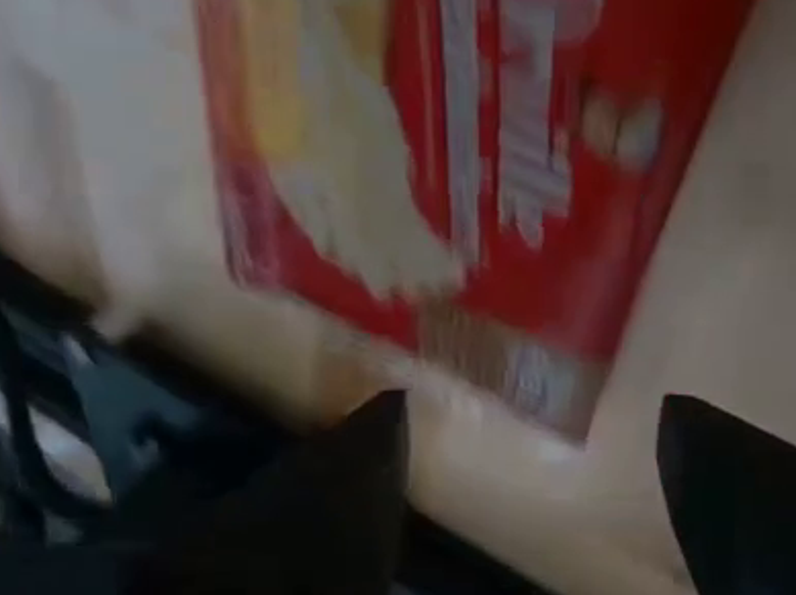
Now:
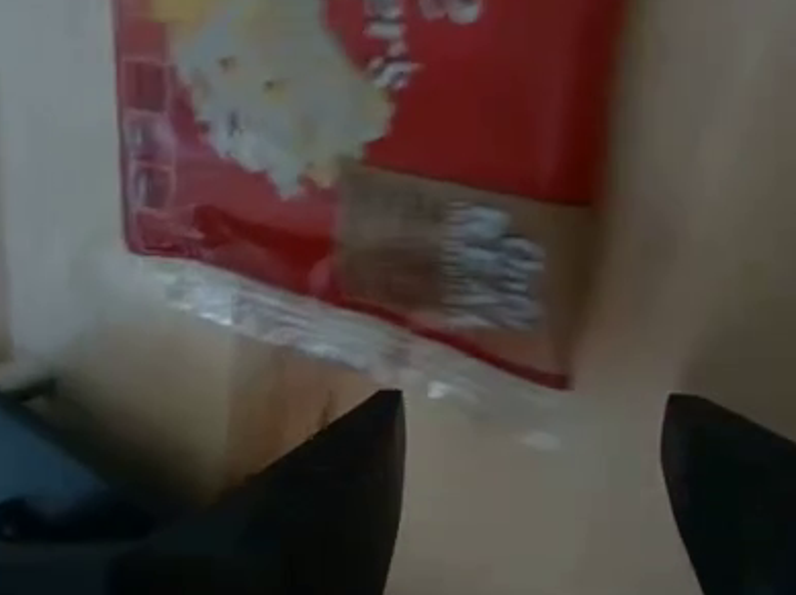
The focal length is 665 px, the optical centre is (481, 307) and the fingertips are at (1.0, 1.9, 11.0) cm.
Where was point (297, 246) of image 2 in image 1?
[383, 323]
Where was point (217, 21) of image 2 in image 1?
[314, 172]
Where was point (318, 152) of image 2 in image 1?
[403, 279]
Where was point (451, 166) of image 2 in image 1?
[511, 318]
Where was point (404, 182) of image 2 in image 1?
[474, 319]
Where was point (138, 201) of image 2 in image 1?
[241, 259]
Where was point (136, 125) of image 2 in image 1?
[236, 204]
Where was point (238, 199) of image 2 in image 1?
[334, 287]
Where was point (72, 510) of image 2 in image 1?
[195, 433]
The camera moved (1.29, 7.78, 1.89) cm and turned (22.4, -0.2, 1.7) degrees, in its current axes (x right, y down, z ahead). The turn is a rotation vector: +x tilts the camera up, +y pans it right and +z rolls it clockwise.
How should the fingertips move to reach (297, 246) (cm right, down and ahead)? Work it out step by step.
Match in image 1: (383, 323)
Lens distortion: small
With the camera's turn undone = (383, 323) rotated by (-22.4, 0.2, -1.7) degrees = (381, 603)
Shift in y = 603 - 246 = 357 px
Pixels from centre = 603 - 307 = 296 px
Depth = (focal length · move down - pixels from centre · move ahead) / shift = (665 · 7.78 - 296 · 1.89) / 357 = (5173.7 - 559.44) / 357 = 4614.26 / 357 = 12.9 cm
Right of the camera = (x - centre x) · depth / focal length = (297 - 481) · 12.9 / 665 = -3.6 cm
Down from the camera = (y - centre y) · depth / focal length = (246 - 307) · 12.9 / 665 = -1.2 cm
Offset = (right, down, depth) - fingertips = (-3.6, -1.2, 12.9) - (1.0, 1.9, 11.0) = (-4.6, -3.1, 1.9) cm
Would the fingertips close on that exact spot? no
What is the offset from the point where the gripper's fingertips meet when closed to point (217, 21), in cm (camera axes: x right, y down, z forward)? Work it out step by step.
Match in image 1: (314, 172)
Lens distortion: small
With the camera's turn undone = (314, 172) rotated by (-22.4, 0.2, -1.7) degrees = (317, 440)
Shift in y = 440 - 21 = 419 px
Pixels from centre = 440 - 307 = 133 px
Depth = (focal length · move down - pixels from centre · move ahead) / shift = (665 · 7.78 - 133 · 1.89) / 419 = (5173.7 - 251.37) / 419 = 4922.33 / 419 = 11.7 cm
Right of the camera = (x - centre x) · depth / focal length = (217 - 481) · 11.7 / 665 = -4.6 cm
Down from the camera = (y - centre y) · depth / focal length = (21 - 307) · 11.7 / 665 = -5.0 cm
Offset = (right, down, depth) - fingertips = (-4.6, -5.0, 11.7) - (1.0, 1.9, 11.0) = (-5.6, -6.9, 0.7) cm
Would the fingertips close on that exact spot? no
